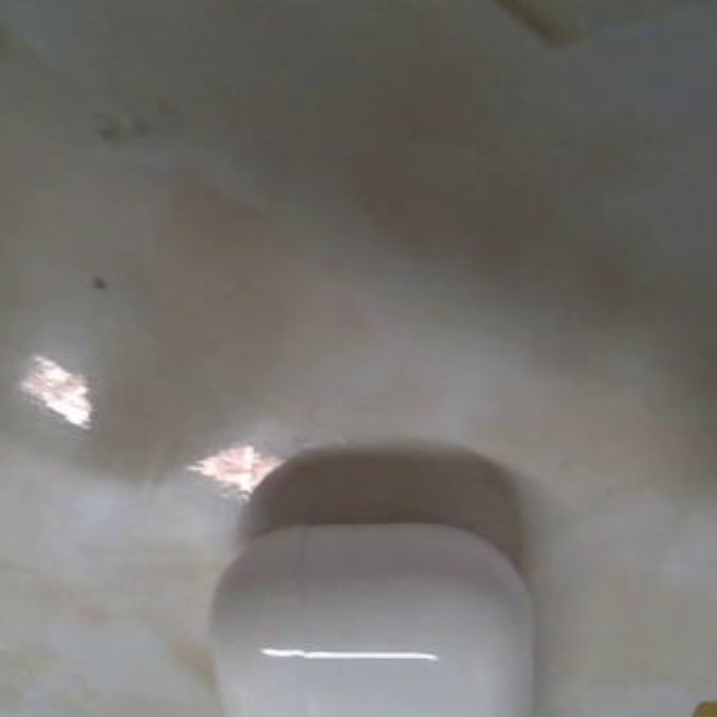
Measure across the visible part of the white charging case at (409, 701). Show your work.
Real size ≈ 4.2 cm
Edges: (225, 708), (531, 697)
Size in pixels = sqrt((531 - 225)^2 + (708 - 697)^2) = 306 px
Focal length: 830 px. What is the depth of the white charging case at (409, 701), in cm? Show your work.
Distance = focal length * real size / size in pixels = 830 * 4.2 / 306 = 11.4 cm
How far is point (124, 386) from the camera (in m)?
0.12
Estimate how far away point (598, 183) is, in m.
0.10
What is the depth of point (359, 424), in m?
0.11
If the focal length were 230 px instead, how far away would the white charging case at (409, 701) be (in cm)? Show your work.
Distance = focal length * real size / size in pixels = 230 * 4.2 / 306 = 3.2 cm
